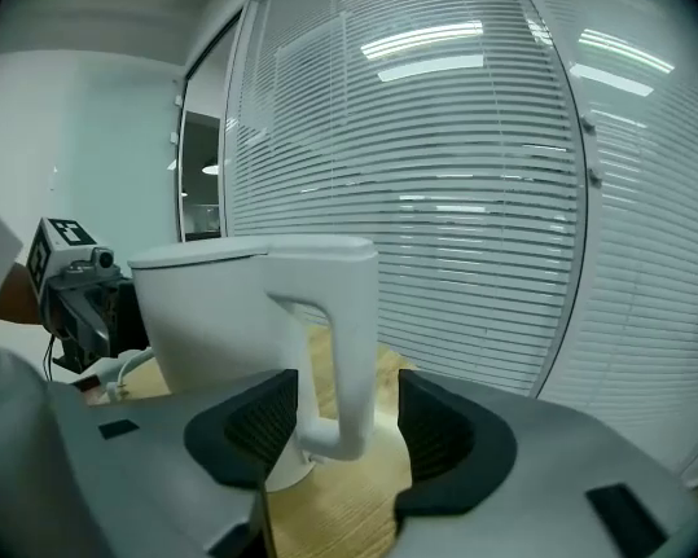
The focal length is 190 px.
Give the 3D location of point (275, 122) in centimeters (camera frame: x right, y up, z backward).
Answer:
(-24.8, 52.5, -52.7)

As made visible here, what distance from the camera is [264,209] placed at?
62.2 cm

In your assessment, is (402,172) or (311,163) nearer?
(402,172)

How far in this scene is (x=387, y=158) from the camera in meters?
0.392

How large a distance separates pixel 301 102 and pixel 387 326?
702 millimetres

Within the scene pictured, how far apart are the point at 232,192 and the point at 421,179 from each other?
28.84 inches

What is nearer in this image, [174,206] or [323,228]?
[323,228]

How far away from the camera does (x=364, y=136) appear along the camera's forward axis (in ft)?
1.334

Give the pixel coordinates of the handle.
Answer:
[342, 337]

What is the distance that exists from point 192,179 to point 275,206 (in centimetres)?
162.8

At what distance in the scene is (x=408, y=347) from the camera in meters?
0.456

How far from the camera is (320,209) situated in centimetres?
51.2

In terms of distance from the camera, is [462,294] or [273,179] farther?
[273,179]

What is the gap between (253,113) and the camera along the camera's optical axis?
566 millimetres

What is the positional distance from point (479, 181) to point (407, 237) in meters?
0.186

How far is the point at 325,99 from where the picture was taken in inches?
16.81

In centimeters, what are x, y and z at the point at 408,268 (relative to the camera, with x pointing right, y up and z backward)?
(13.2, 2.3, -42.3)

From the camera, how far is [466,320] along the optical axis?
374 mm
